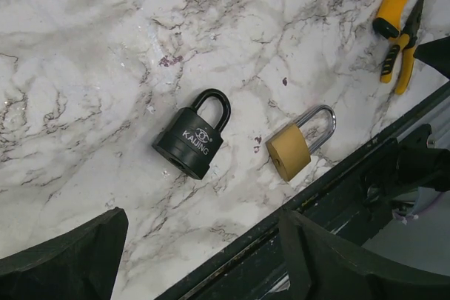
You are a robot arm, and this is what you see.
Cutting a strip off one side of this photo to lose the brass padlock @ <289, 152> but keep the black padlock @ <189, 143>, which side should I cut, left or right?
A. right
B. left
Answer: A.
If the brass padlock @ <289, 152> were mistakenly moved to exactly where the black padlock @ <189, 143> is, would it shift to the left or right?
A. right
B. left
Answer: B.
